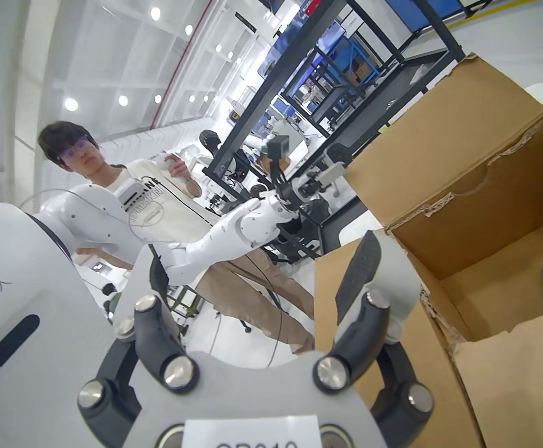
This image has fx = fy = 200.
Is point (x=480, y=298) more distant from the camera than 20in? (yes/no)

no

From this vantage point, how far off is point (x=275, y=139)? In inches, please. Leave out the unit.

15.8

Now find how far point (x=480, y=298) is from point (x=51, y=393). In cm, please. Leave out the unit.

58.1

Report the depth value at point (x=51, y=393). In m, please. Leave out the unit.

0.222

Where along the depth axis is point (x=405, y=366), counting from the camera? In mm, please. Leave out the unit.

70

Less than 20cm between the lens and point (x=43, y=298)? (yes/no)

no

